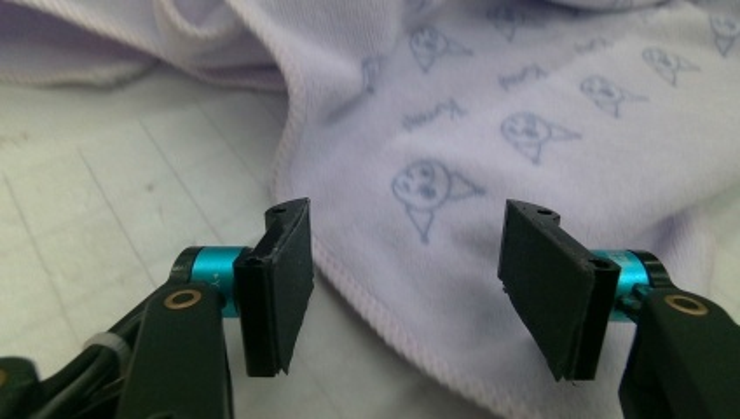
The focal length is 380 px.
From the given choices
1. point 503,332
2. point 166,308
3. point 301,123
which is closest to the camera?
point 166,308

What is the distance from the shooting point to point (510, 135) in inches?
5.85

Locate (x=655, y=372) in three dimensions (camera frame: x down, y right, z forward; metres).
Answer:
(0.027, 0.047, 0.062)

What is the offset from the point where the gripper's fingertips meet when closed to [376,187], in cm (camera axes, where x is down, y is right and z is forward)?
(-1.5, -0.8, 1.3)

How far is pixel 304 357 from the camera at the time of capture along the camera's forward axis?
0.10 meters

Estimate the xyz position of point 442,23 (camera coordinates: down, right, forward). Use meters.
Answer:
(-0.091, 0.035, 0.184)

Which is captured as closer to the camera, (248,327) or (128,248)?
(248,327)

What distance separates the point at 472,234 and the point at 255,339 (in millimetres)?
67

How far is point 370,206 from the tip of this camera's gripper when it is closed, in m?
0.02

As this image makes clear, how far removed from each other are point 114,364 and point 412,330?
0.226 feet

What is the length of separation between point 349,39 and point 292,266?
0.10 m

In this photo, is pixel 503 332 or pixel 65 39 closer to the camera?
pixel 503 332

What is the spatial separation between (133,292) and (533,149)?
0.14m

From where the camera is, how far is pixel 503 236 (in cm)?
9.5

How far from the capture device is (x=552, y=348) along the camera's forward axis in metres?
0.07

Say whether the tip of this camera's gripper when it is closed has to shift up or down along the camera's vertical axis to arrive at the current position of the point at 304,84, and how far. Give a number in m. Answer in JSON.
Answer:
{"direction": "up", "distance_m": 0.047}

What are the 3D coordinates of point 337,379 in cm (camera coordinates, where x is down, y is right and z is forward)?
(4.3, -0.8, 9.6)

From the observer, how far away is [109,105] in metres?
0.13

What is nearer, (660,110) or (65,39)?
(65,39)

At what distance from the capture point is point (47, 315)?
94 millimetres

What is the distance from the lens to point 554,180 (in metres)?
0.13

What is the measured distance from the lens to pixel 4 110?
0.406 feet

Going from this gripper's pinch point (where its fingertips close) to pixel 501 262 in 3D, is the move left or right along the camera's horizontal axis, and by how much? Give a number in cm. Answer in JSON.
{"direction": "right", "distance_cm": 2.6}

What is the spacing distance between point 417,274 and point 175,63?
114mm

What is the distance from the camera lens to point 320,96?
0.405 feet

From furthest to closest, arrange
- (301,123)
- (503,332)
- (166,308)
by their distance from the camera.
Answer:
(301,123) > (503,332) > (166,308)

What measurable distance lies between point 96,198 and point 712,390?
14.4 centimetres
